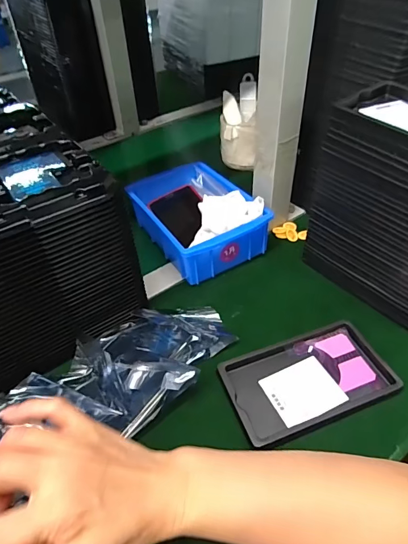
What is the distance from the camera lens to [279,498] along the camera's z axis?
250 mm

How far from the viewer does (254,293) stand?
482mm

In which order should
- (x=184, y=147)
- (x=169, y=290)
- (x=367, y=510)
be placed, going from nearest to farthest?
(x=367, y=510) < (x=169, y=290) < (x=184, y=147)

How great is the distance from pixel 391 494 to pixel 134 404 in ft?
0.72

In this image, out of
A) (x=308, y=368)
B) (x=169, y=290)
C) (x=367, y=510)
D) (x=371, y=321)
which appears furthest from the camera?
(x=169, y=290)

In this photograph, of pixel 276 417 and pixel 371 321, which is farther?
pixel 371 321

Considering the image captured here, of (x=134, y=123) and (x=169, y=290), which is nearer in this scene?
(x=169, y=290)

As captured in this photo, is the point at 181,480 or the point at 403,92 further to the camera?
the point at 403,92

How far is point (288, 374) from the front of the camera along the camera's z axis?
0.39 meters

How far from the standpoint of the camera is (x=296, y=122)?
0.47 m

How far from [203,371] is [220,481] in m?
0.14

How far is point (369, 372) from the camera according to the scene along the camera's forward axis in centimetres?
38.6

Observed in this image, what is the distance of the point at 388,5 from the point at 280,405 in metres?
0.42

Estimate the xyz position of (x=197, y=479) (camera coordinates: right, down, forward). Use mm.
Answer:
(-4, 142, 257)

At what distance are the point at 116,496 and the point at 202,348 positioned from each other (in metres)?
0.20

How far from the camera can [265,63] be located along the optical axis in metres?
0.43

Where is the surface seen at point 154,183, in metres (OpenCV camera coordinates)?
(-0.077, -0.138, 0.590)

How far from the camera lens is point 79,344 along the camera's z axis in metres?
0.39

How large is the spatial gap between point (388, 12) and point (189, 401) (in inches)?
17.73

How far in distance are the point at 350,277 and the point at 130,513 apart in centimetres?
35.1

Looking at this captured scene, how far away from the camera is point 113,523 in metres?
0.22

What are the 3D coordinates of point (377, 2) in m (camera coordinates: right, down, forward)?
(0.182, -0.284, 0.396)

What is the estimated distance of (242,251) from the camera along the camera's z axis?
49.7 centimetres
